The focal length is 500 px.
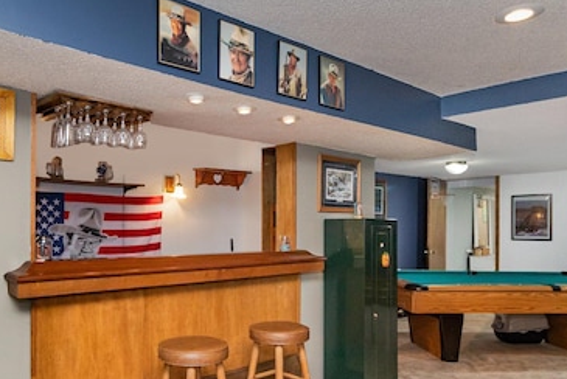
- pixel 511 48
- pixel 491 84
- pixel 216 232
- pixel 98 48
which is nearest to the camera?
pixel 98 48

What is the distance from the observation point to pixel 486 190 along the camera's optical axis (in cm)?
804

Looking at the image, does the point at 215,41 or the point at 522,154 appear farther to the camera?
the point at 522,154

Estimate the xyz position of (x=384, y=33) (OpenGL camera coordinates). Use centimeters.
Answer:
(46, 73, -255)

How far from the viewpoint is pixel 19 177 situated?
81.4 inches

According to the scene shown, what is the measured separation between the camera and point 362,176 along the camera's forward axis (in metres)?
4.22

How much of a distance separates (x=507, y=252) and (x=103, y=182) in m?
5.94

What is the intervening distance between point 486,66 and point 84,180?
137 inches

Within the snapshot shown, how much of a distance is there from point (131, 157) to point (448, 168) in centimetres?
355

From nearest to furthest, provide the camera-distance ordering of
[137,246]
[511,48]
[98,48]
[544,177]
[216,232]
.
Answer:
[98,48], [511,48], [137,246], [216,232], [544,177]

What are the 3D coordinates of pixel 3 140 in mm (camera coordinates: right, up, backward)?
(-1192, 212, -2024)

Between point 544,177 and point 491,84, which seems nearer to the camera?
point 491,84

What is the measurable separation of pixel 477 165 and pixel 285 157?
3665 millimetres

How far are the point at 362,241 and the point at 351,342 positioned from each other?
71cm

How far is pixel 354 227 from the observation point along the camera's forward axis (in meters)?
3.57

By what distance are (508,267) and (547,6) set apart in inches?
242

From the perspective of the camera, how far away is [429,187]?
26.2 ft

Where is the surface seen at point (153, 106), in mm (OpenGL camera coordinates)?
(-657, 411, -2482)

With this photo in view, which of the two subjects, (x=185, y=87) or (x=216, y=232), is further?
(x=216, y=232)

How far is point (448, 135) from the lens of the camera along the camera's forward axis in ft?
12.7

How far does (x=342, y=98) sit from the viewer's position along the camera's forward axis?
2.87 meters

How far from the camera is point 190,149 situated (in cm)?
562

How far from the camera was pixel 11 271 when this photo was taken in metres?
1.99
